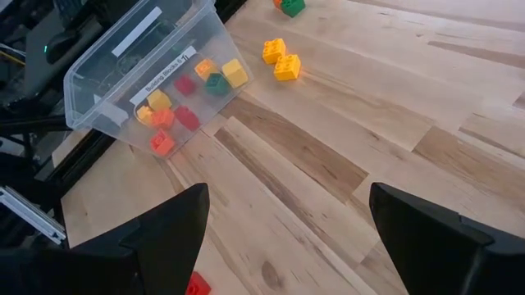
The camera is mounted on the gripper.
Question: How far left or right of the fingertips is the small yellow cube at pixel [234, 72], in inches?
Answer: left: 2.5 inches

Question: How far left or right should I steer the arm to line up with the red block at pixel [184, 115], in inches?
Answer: left: 5.4 inches

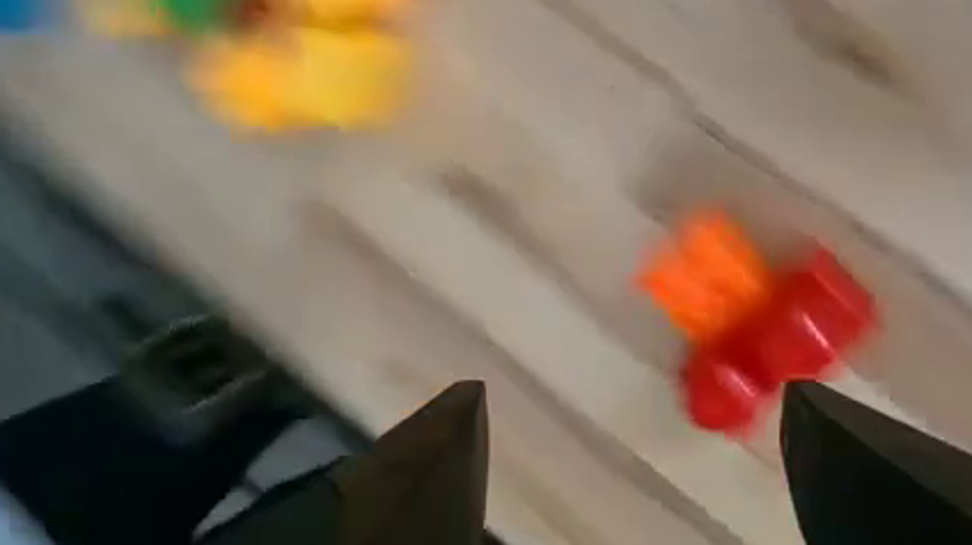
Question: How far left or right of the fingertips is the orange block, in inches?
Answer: right: 1.2 inches

